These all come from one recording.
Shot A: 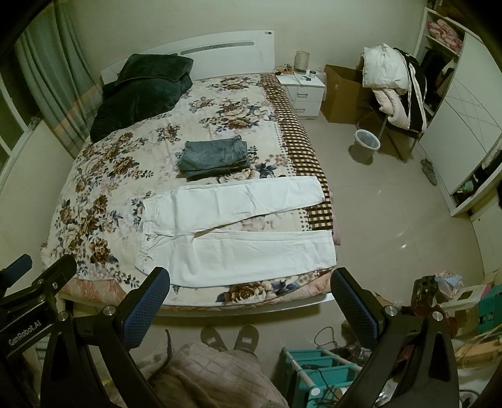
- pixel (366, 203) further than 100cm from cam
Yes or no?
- Yes.
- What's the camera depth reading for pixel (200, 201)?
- 81.1cm.
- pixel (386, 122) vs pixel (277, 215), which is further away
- Pixel (386, 122).
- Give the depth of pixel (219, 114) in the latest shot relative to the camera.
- 114.0cm.
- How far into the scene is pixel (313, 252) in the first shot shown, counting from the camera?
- 70.7cm.
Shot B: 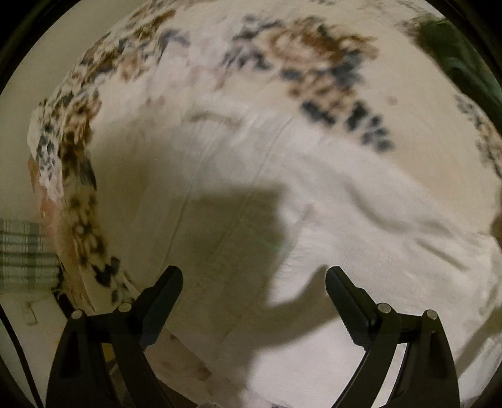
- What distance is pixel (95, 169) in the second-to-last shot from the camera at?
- 96.9cm.
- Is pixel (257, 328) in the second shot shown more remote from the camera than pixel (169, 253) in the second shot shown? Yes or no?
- No.
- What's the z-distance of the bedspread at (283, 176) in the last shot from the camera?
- 13.0cm.
